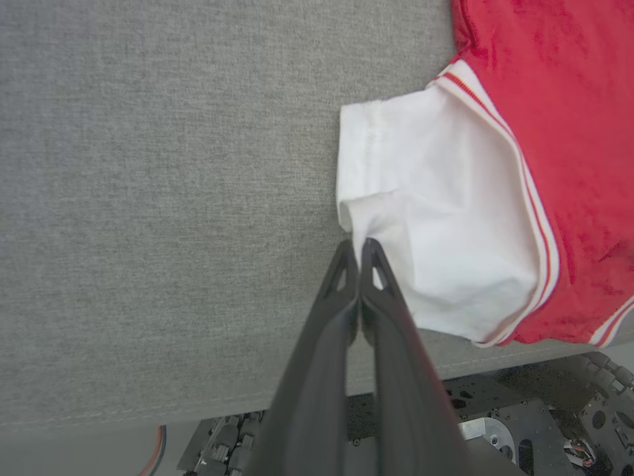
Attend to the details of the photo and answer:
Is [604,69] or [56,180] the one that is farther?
[604,69]

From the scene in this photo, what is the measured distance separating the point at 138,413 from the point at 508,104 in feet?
0.756

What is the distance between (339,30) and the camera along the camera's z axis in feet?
0.461

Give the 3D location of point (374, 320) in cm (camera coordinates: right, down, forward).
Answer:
(1.4, 2.0, 7.6)

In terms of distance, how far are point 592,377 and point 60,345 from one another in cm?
57.7

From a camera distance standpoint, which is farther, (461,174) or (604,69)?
(604,69)

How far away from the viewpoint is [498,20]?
0.145 meters

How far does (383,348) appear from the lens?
6.9cm

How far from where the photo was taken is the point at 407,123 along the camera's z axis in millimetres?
142

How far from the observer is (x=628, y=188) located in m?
0.163

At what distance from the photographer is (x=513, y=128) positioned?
0.147 m

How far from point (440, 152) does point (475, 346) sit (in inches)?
4.08

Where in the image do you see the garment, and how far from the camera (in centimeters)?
(627, 131), 16.4 centimeters

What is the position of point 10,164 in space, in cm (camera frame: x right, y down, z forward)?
(-11.7, -2.8, 12.7)

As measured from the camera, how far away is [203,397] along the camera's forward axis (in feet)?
0.518

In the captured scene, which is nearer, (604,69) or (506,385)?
(604,69)

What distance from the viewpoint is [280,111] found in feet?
0.458

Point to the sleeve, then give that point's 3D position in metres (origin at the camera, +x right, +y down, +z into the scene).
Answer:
[447, 218], at (0.058, -0.009, 0.139)

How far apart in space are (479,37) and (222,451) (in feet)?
1.246
